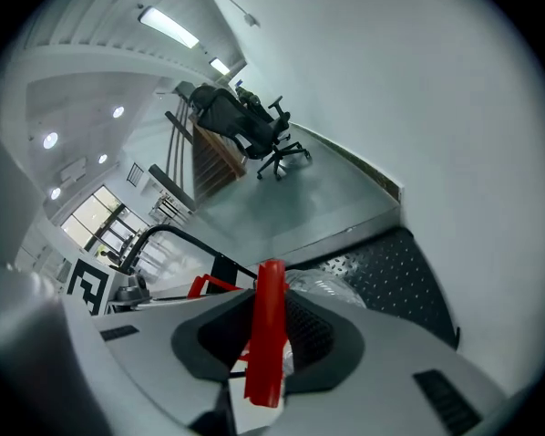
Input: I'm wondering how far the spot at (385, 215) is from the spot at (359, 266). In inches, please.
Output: 10.5
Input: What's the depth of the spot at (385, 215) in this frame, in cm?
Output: 54.0
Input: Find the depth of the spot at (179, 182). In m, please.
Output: 2.649
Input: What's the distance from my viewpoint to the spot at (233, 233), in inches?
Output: 46.9
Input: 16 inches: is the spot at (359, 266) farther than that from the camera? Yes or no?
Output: yes
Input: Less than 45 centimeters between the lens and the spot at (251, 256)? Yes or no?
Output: no
